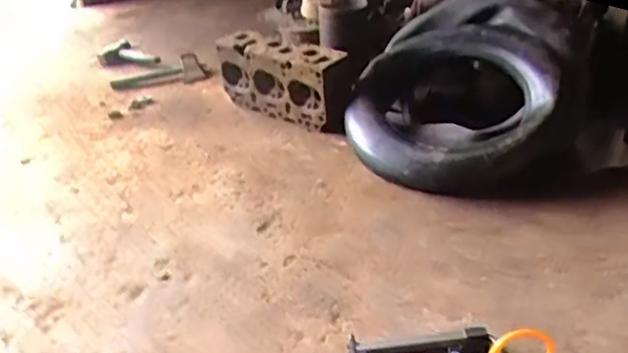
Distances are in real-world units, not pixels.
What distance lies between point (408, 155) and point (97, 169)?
2.414 feet

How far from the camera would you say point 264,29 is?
6.996 ft

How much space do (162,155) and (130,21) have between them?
149.5 centimetres

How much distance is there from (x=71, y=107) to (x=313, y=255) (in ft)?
3.378

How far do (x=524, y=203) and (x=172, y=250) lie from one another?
2.167 feet

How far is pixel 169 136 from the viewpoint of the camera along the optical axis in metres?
1.486

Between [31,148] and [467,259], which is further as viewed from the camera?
[31,148]

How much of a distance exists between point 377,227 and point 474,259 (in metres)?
0.191

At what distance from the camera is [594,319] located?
2.808 feet

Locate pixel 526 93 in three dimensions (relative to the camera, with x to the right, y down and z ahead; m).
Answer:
(0.483, -0.187, 1.341)

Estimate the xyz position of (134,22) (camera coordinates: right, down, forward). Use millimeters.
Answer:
(-812, -696, 2679)

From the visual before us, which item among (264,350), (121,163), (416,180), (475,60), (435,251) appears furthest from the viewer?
(121,163)

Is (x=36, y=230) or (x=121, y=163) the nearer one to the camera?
(x=36, y=230)

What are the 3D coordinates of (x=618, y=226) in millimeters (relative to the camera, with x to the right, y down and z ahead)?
(515, 84, 1000)

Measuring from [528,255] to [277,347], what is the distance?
43.9 centimetres

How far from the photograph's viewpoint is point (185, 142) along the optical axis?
1450mm

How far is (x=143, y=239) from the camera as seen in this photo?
1151 mm

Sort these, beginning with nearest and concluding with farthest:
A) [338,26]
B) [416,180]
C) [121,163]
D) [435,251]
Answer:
1. [435,251]
2. [416,180]
3. [121,163]
4. [338,26]

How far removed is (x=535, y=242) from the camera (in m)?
1.006

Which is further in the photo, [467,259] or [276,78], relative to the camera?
[276,78]

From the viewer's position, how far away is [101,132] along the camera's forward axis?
1564mm

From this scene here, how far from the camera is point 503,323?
91.2cm

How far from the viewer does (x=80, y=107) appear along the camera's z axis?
170.7 centimetres
